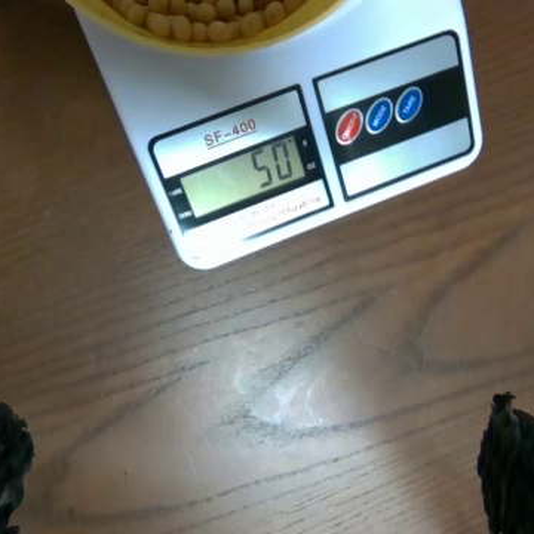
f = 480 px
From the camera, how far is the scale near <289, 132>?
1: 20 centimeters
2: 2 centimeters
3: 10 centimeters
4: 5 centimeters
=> 1
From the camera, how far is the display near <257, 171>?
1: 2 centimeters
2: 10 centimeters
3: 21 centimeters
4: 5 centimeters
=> 3
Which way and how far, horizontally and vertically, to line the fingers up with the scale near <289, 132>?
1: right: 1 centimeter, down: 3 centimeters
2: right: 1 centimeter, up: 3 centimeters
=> 2
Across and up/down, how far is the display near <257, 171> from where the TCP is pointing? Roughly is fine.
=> right: 0 centimeters, up: 2 centimeters
